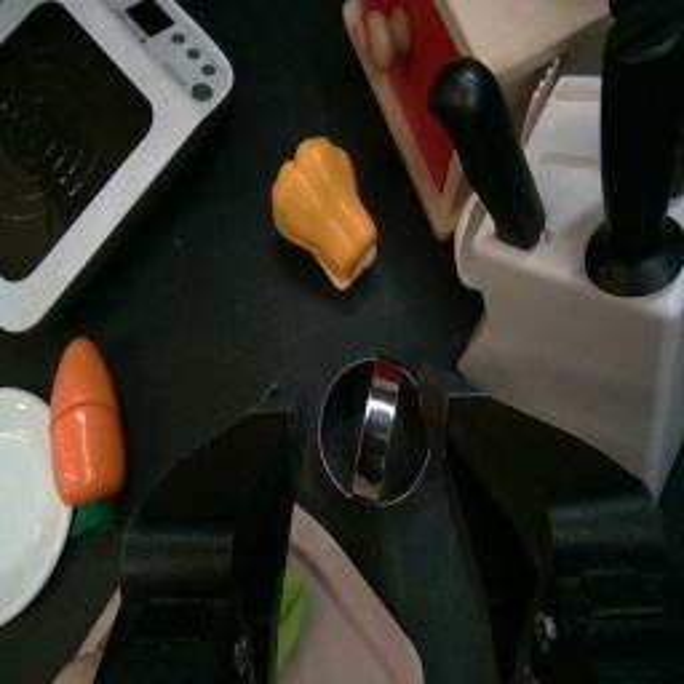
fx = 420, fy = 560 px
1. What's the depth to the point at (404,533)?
It's about 216mm away.
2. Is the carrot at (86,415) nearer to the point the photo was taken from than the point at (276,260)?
yes
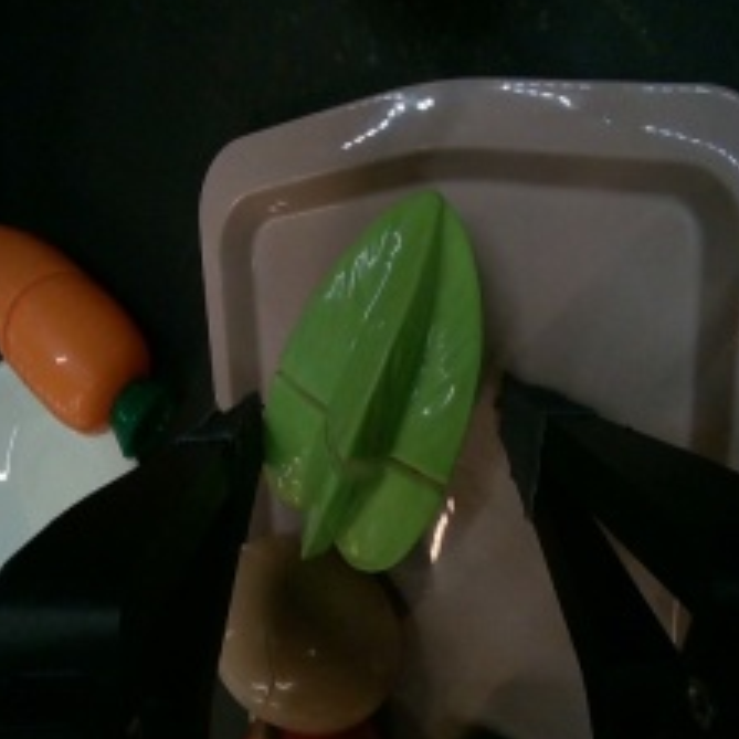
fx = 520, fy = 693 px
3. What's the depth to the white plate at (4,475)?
It's about 215mm away.
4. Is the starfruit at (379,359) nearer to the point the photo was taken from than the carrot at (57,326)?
yes
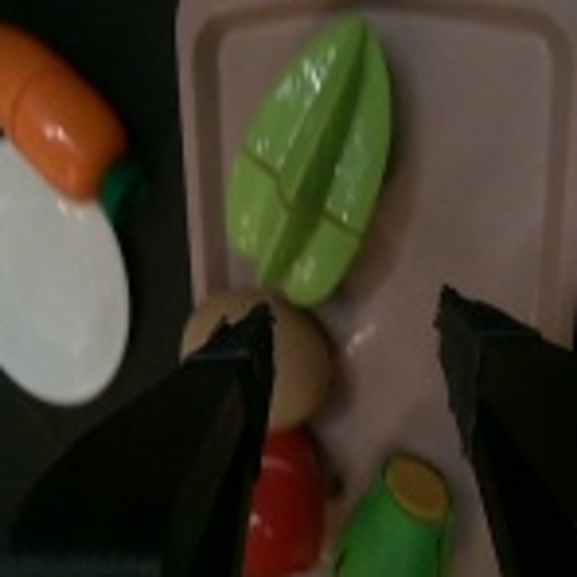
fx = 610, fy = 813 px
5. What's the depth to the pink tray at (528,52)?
It's about 190mm away.
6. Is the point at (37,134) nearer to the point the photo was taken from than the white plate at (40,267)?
yes
